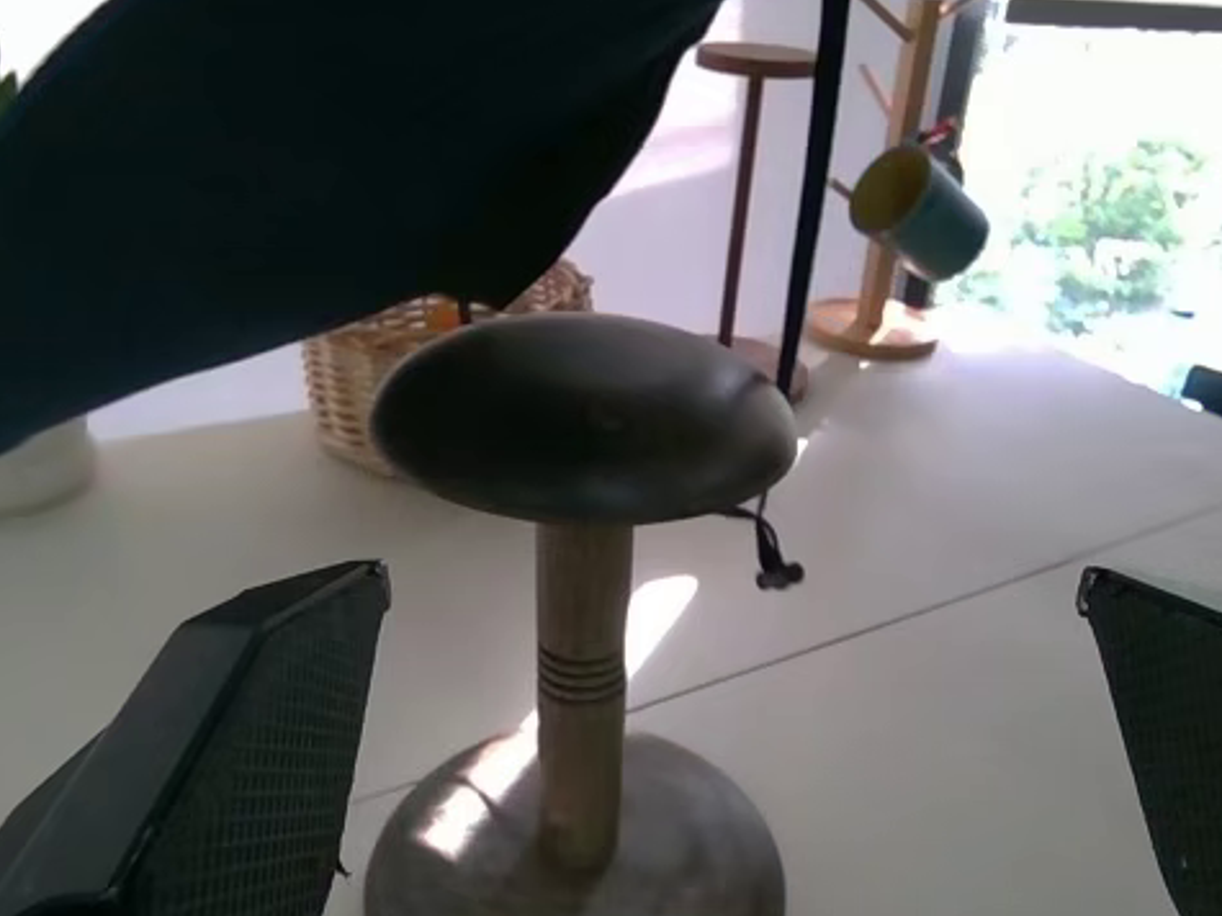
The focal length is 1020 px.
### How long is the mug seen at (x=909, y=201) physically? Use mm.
Looks like 112 mm.

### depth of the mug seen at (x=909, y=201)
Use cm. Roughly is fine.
Its depth is about 76 cm.

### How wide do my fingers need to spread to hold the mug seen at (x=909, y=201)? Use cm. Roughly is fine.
Around 7 cm across.

